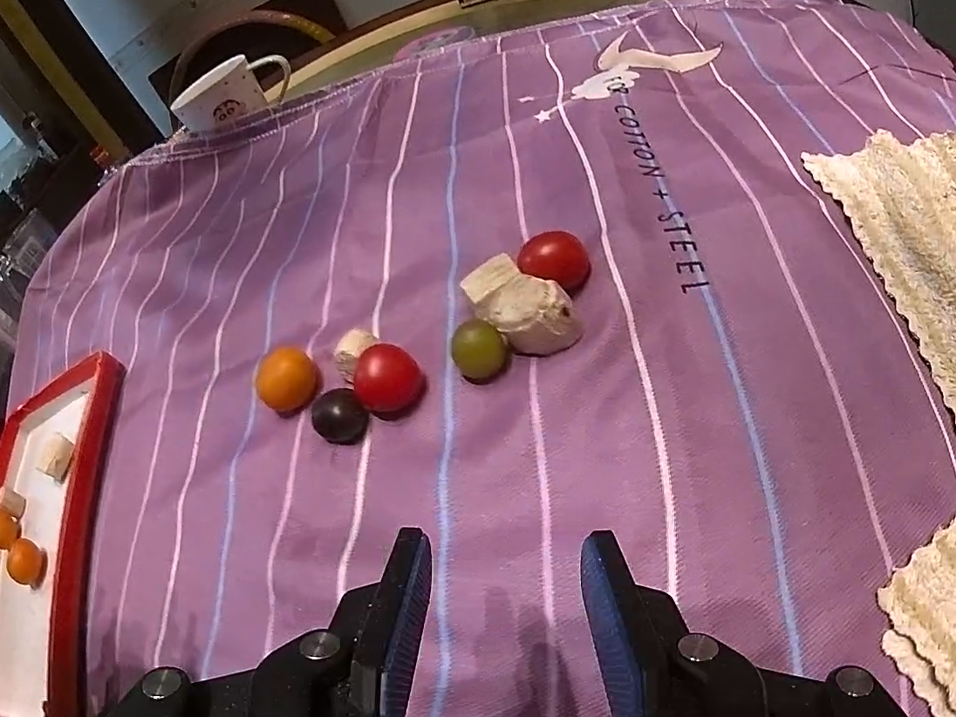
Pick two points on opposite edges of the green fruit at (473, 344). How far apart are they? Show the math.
Real size: about 2.8 cm
Edge pixels: (458, 325), (496, 373)
Size in pixels = sqrt((496 - 458)^2 + (373 - 325)^2) = 61 px
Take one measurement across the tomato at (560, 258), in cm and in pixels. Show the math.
Real size: about 3.4 cm
Edge pixels: (524, 243), (589, 271)
Size in pixels = sqrt((589 - 524)^2 + (271 - 243)^2) = 71 px
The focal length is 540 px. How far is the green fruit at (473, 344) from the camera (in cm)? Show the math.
Distance from the camera = focal length * real size / size in pixels = 540 * 2.8 / 61 = 24.8 cm
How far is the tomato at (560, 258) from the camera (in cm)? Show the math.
Distance from the camera = focal length * real size / size in pixels = 540 * 3.4 / 71 = 25.9 cm
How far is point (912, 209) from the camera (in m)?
0.202
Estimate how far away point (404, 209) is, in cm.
33.2
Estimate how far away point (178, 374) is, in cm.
32.9
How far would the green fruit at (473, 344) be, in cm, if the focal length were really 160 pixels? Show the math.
Distance from the camera = focal length * real size / size in pixels = 160 * 2.8 / 61 = 7.3 cm
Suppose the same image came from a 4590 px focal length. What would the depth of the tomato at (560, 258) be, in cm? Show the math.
Distance from the camera = focal length * real size / size in pixels = 4590 * 3.4 / 71 = 219.8 cm
